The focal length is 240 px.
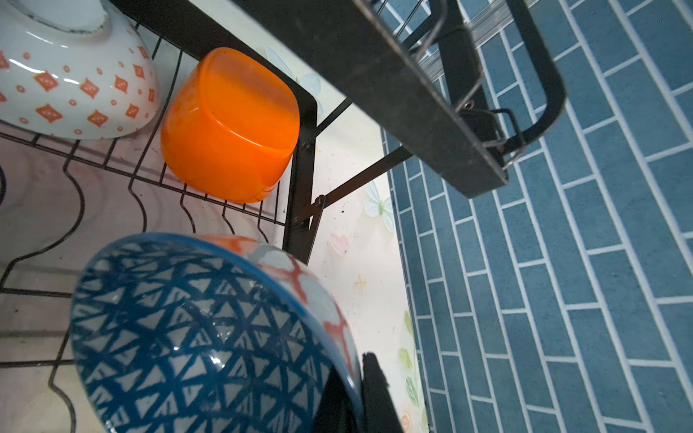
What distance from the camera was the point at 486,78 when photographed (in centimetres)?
45.8

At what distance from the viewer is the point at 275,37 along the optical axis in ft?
0.21

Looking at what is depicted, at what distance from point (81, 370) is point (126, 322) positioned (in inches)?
0.77

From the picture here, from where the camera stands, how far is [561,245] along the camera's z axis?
34.8 centimetres

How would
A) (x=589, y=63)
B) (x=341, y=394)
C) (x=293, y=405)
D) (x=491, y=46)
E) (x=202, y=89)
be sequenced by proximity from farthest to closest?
1. (x=491, y=46)
2. (x=589, y=63)
3. (x=202, y=89)
4. (x=293, y=405)
5. (x=341, y=394)

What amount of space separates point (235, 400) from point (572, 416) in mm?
425

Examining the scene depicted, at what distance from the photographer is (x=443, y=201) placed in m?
0.49

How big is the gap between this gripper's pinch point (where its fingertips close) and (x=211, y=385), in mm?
82

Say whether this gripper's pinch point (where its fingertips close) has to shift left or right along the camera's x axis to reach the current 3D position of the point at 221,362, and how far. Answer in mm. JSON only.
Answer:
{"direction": "left", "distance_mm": 68}

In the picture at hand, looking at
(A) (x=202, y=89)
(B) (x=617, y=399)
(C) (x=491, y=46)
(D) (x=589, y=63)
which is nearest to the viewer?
(A) (x=202, y=89)

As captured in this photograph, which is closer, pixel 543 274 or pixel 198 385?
pixel 198 385

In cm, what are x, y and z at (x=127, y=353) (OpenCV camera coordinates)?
(-9.9, 5.2, 10.7)

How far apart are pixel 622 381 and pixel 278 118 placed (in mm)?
475

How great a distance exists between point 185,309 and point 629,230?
46.3 centimetres

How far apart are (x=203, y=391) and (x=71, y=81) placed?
196mm

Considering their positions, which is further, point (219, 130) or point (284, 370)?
point (219, 130)

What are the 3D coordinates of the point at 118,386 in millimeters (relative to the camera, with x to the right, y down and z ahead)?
(-101, 64, 105)

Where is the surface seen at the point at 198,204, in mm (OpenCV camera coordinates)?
(-155, -21, 246)

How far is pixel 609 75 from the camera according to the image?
336 millimetres

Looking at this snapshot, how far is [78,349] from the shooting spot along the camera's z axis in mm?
95

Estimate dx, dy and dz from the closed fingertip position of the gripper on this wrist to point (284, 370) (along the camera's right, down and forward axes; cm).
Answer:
(-3.4, 1.9, 3.1)

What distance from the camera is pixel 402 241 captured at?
1.814 ft

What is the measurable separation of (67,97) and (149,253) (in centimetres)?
15.4

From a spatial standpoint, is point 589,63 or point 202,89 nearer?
point 202,89

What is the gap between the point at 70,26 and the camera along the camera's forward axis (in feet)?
0.50

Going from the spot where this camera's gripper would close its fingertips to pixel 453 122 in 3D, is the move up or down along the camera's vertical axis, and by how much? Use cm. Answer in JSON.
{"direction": "up", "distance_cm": 8.6}

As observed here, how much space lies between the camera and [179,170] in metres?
0.22
